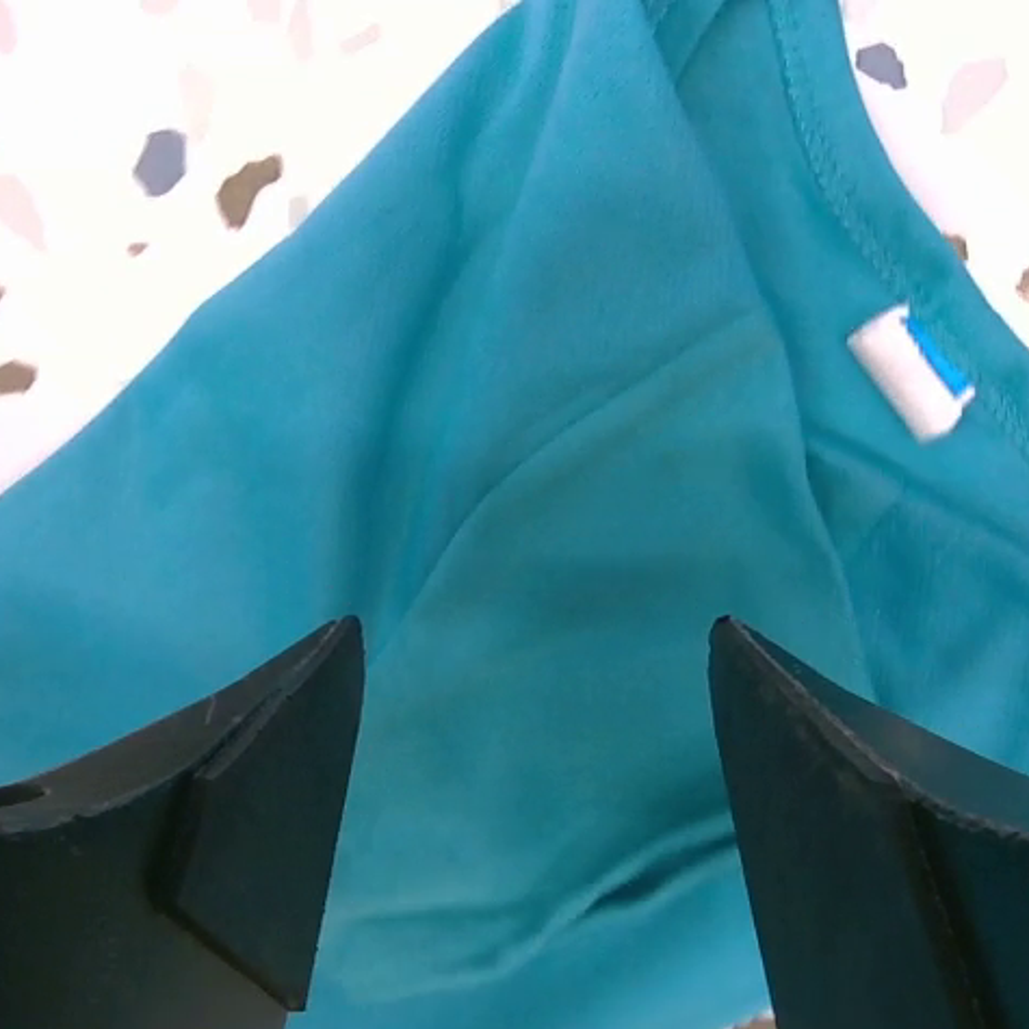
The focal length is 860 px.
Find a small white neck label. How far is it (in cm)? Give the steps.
Location: (897, 352)
Opposite edges: (875, 319), (954, 425)
Span in the image = √((954 - 875)² + (425 - 319)²) = 132 px
Real span ≈ 2.7 cm
Depth = focal length × real span / span in the image = 860 × 2.7 / 132 = 17.6 cm
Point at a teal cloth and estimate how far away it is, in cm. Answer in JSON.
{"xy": [536, 412], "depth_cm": 17.6}
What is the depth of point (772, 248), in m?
0.17
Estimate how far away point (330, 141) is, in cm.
18.7
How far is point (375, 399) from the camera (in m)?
0.18
